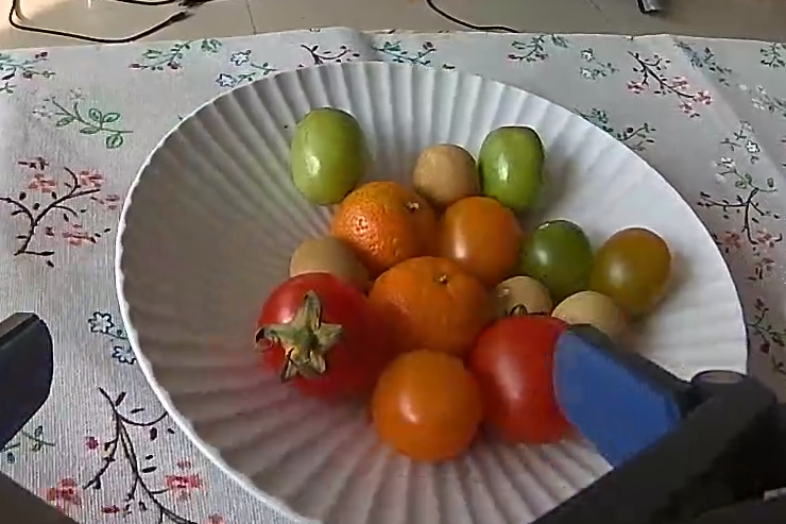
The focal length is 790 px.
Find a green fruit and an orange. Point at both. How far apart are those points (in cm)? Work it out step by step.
Green fruit: at (329, 138), depth ≈ 27.4 cm
Orange: at (477, 230), depth ≈ 26.6 cm
Difference across the image ≈ 5.9 cm
Depth difference = 27.4 − 26.6 = 0.8 cm
Straight-line distance = √(difference across the image² + depth difference²) = √(5.9² + 0.8²) = 6.0 cm
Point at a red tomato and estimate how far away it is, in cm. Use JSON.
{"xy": [513, 354], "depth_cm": 21.0}
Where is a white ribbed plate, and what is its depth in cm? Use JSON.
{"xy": [211, 220], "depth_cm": 25.8}
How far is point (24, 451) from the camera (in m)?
0.211
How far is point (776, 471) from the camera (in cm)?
8.0
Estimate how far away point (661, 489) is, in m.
0.068
